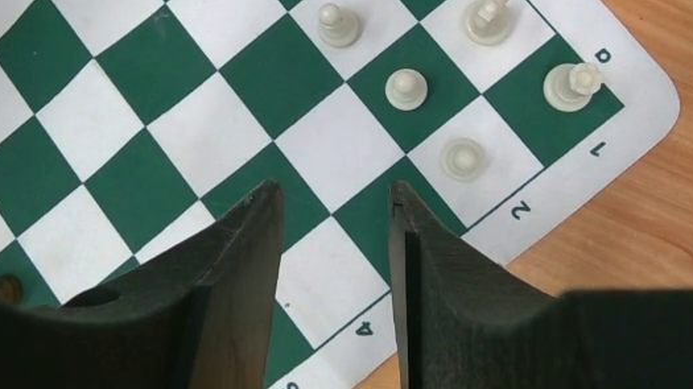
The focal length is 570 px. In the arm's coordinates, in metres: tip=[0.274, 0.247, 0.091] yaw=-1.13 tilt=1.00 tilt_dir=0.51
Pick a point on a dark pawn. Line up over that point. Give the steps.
Dark pawn: pixel (1, 282)
Going straight down, the gripper lands at: (363, 196)
Gap right in the image ≈ -0.149 m
Gap up in the image ≈ -0.035 m
Image right, in the arm's axes = (cos(yaw), sin(yaw)) = (cos(-1.13), sin(-1.13)) = (0.427, -0.904)
Image up, in the arm's axes = (-sin(yaw), cos(yaw)) = (0.904, 0.427)
Move = gap right * image right + gap up * image up = -0.149 * (0.427, -0.904) + (-0.035) * (0.904, 0.427) = (-0.095, 0.120) m
New position = tip + move = (0.274, 0.247) + (-0.095, 0.120) = (0.179, 0.367) m
Distance to move = sqrt((-0.095)^2 + 0.120^2) = 0.153 m
Lined up before moving (within 0.02 m)? 0.153 >= 0.02, so no
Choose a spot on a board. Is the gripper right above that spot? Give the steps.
Board: pixel (137, 86)
Going straight down, the gripper lands at: (363, 196)
Gap right in the image ≈ -0.093 m
Gap up in the image ≈ 0.045 m
Image right, in the arm's axes = (cos(yaw), sin(yaw)) = (cos(-1.13), sin(-1.13)) = (0.427, -0.904)
Image up, in the arm's axes = (-sin(yaw), cos(yaw)) = (0.904, 0.427)
Move = gap right * image right + gap up * image up = -0.093 * (0.427, -0.904) + 0.045 * (0.904, 0.427) = (0.001, 0.103) m
New position = tip + move = (0.274, 0.247) + (0.001, 0.103) = (0.275, 0.350) m
Distance to move = sqrt(0.001^2 + 0.103^2) = 0.103 m
Lined up (within 0.02 m)? 0.103 >= 0.02, so no
